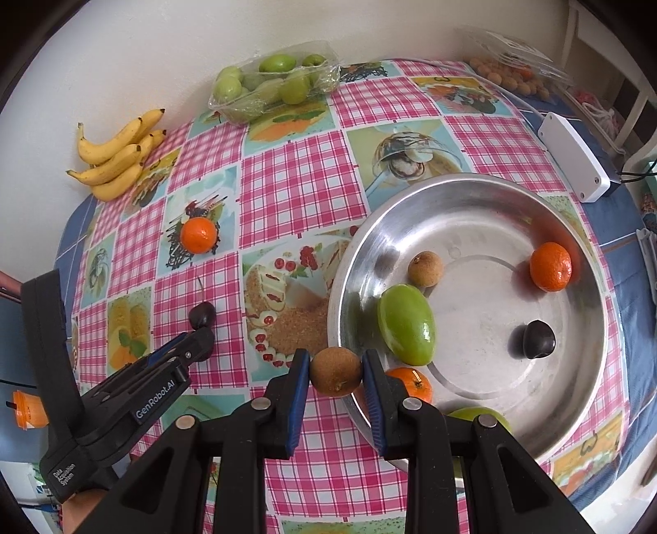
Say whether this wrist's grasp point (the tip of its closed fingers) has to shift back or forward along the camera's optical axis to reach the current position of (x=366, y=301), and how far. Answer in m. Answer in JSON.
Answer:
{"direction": "forward", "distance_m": 0.053}

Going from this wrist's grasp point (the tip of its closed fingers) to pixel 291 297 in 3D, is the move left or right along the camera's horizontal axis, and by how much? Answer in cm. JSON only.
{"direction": "left", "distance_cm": 3.5}

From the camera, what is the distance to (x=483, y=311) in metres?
0.172

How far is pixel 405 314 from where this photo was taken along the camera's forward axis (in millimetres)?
153

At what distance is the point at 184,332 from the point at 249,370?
0.244ft

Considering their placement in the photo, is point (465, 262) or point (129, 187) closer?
point (465, 262)

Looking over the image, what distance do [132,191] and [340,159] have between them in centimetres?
37.6

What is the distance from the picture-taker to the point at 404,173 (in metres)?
0.218

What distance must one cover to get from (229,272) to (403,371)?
0.174 metres

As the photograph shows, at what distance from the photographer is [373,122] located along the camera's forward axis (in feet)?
0.791

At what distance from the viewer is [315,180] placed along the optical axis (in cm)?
23.3

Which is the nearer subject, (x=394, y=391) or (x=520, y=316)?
(x=394, y=391)

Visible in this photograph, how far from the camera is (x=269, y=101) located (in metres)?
0.260

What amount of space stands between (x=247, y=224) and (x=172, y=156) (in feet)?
0.840

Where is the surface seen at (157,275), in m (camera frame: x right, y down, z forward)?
(-0.207, -0.016, 0.246)

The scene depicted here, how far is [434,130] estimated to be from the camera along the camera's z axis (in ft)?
0.741

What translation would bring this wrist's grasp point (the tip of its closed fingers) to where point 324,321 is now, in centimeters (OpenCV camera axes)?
(-0.8, -1.2, 6.6)

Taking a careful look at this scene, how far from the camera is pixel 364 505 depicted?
0.145 metres

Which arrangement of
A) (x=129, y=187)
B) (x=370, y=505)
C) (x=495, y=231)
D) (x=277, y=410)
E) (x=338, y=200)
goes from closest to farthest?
(x=277, y=410) < (x=370, y=505) < (x=495, y=231) < (x=338, y=200) < (x=129, y=187)

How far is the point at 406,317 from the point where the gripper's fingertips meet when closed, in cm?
5.4

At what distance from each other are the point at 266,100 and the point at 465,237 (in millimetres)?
292

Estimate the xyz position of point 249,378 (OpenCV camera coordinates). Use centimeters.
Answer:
(-6.9, 7.5, 19.4)

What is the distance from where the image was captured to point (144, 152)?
30.8 centimetres

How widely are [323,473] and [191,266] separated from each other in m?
0.232

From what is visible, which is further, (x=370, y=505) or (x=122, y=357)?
(x=122, y=357)

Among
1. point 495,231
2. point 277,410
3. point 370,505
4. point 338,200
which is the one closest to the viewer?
point 277,410

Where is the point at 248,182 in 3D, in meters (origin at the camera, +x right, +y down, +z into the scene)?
(-0.094, -0.119, 0.252)
